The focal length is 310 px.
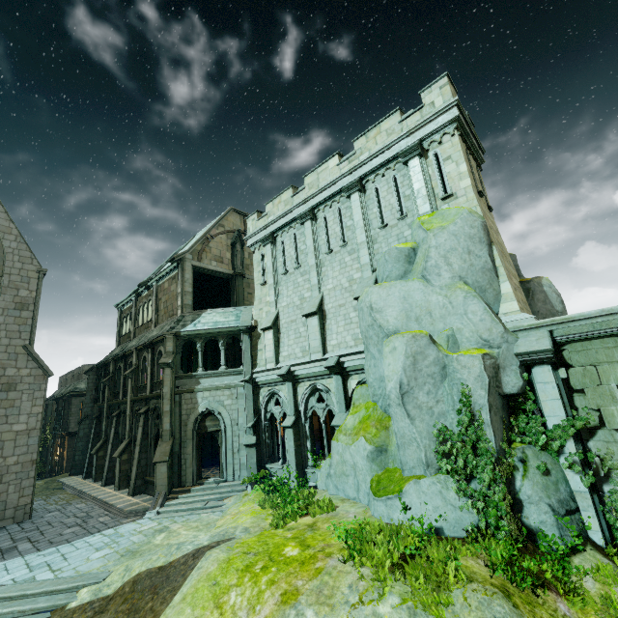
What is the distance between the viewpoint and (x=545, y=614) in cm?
604

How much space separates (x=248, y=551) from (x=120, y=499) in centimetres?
1311

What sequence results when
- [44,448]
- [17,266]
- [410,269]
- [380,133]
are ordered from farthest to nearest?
[44,448] → [17,266] → [380,133] → [410,269]

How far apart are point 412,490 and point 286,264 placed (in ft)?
43.3

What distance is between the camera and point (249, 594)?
701cm

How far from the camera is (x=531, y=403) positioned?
29.0 ft

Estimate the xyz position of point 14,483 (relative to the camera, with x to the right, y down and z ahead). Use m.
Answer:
(-15.57, 9.23, 16.36)

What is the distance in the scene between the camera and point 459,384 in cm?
877

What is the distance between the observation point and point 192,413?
17.8m

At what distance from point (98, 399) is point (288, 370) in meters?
21.5

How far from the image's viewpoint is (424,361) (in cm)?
925

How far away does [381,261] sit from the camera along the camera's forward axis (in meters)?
13.0

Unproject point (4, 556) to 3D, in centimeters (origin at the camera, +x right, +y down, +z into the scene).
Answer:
(-1189, 967, 1206)

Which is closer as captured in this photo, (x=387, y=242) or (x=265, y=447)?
(x=387, y=242)

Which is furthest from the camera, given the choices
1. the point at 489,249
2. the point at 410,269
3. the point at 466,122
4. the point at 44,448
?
the point at 44,448

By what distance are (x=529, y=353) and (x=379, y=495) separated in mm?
6043

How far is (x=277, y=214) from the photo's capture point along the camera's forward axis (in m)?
19.4

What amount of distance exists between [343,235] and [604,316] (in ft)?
35.0

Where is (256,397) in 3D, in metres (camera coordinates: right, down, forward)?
(-3.08, 5.17, 18.09)

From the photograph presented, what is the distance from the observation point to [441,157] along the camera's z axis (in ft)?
41.9

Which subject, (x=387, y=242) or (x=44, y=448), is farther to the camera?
(x=44, y=448)

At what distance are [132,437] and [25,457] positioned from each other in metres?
5.22

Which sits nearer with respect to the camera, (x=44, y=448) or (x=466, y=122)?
(x=466, y=122)
